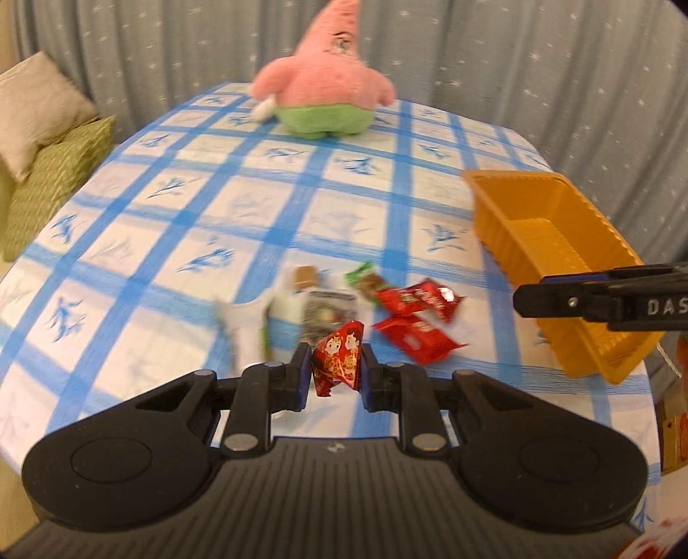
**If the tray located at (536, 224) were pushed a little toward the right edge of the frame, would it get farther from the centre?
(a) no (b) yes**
(b)

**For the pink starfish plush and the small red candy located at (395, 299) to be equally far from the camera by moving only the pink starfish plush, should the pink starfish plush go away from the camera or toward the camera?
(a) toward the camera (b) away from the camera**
(a)

